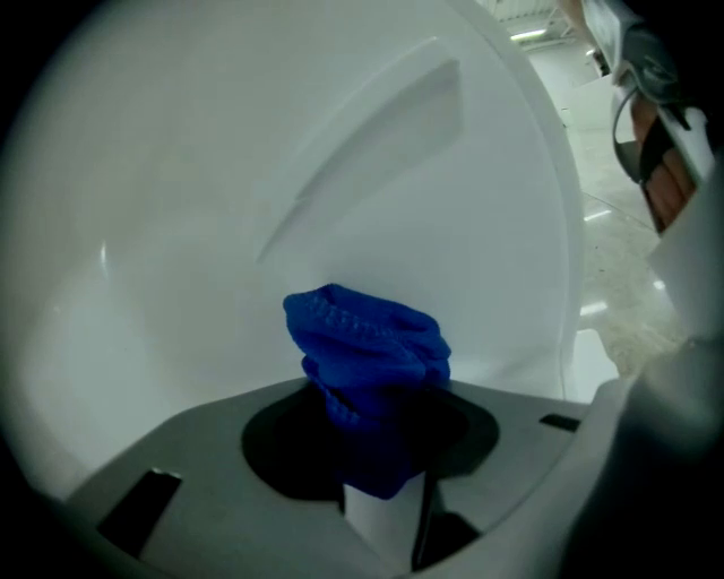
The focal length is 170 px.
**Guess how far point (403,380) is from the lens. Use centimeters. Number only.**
7.4

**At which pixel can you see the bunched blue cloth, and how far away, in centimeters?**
(369,345), 7.5 cm

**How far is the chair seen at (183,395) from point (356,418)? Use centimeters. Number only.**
No chair in this image.

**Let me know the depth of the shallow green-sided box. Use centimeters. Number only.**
Not in frame.

